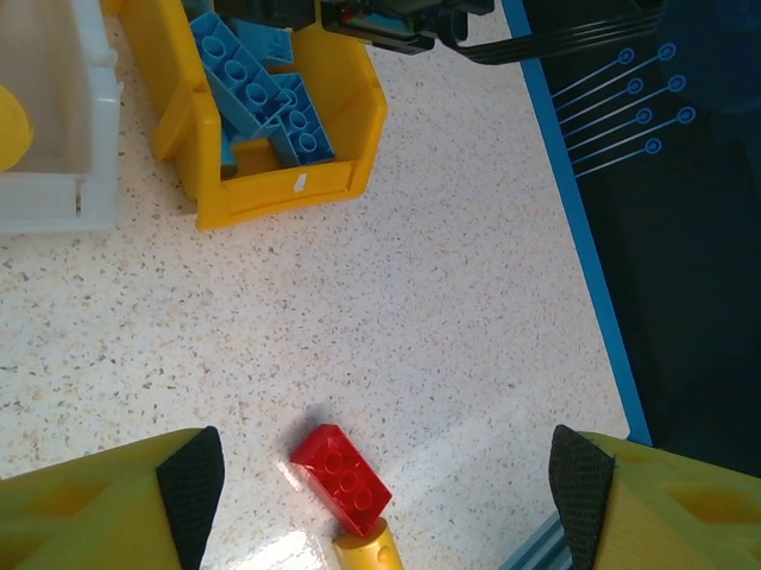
> Find the depth of the red brick near column 343, row 477. Use mm. Format: JSON
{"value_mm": 280}
> Say the move that gets the fingers lined up with the yellow brick near column 363, row 551. Use mm. Format: JSON Count right and down as positive.
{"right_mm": -13, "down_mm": 193}
> Work out how far left or right the red brick near column 343, row 477 is from the claw. Use mm. Format: JSON Use signs: + is right.
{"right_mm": -26}
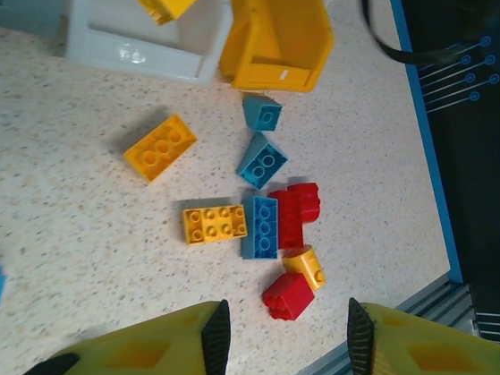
> Find the depth of the yellow bin near column 275, row 40. Use mm. Format: JSON
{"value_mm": 446}
> Say the move that gets the fingers lined up with the yellow bin near column 275, row 40. Use mm. Format: JSON Positive means right and down.
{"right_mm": -20, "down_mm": -43}
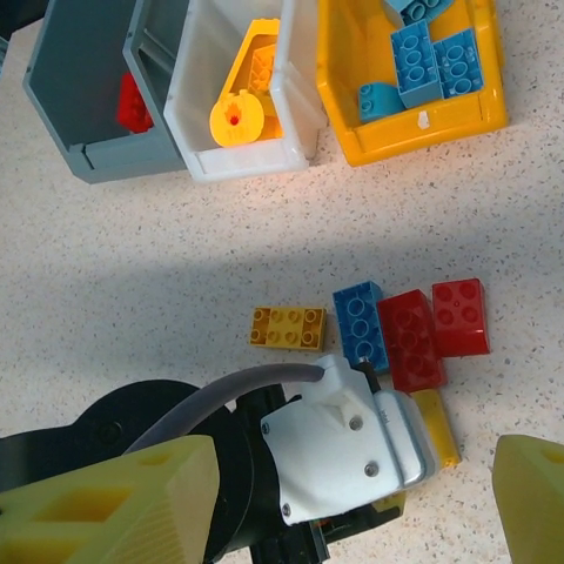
> Find the depth of the blue brick near column 360, row 326. Use mm. Format: JSON
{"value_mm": 326}
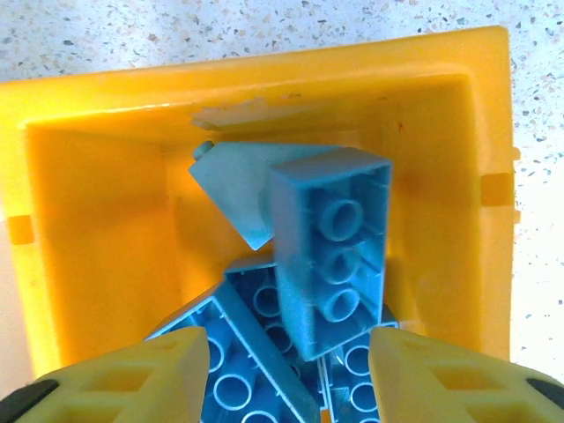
> Find the depth of the yellow bin near column 88, row 221. Use mm. Format: JSON
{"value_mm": 103}
